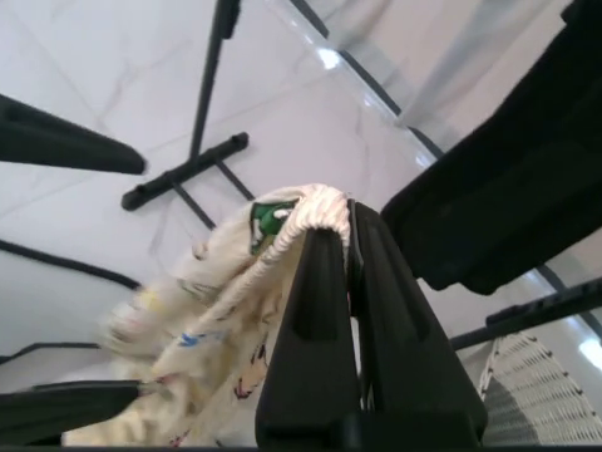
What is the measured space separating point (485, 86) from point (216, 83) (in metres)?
0.847

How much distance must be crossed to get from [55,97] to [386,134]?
101.4 cm

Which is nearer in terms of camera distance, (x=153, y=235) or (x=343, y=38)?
(x=153, y=235)

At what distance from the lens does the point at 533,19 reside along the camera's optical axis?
1.086m

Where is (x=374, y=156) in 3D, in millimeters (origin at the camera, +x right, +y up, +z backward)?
(248, 235, -1376)

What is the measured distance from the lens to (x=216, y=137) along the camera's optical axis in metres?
1.181

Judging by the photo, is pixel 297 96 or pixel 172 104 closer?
pixel 172 104

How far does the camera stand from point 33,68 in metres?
1.061

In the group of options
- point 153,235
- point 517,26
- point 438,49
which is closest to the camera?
point 153,235

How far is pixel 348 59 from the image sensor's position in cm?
151.9

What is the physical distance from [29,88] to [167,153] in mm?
369

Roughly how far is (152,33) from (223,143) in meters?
0.463

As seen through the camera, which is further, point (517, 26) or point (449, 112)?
point (449, 112)

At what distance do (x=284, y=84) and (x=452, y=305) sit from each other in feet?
2.935

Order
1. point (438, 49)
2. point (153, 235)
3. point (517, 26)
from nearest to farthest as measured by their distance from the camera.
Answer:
point (153, 235) < point (517, 26) < point (438, 49)

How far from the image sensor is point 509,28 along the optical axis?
1.131 meters

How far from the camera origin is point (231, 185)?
1.123m

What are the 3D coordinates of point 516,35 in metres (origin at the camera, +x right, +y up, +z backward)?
(0.612, 0.541, -1.137)

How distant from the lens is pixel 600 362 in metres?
1.320

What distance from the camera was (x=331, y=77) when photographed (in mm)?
1482

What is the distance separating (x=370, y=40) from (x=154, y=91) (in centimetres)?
77.8

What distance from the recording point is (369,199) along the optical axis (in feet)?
4.295

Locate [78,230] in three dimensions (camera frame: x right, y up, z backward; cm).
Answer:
(-50.3, -1.0, -92.6)
